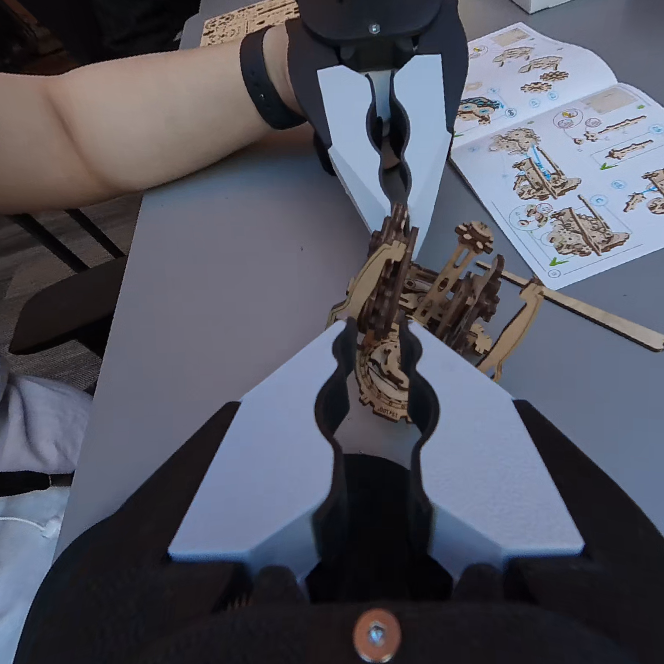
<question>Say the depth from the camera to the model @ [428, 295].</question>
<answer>0.163 m</answer>
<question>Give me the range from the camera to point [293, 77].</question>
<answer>0.214 m</answer>
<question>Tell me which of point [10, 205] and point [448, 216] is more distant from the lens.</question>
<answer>point [10, 205]</answer>
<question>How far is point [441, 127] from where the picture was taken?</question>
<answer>0.198 m</answer>
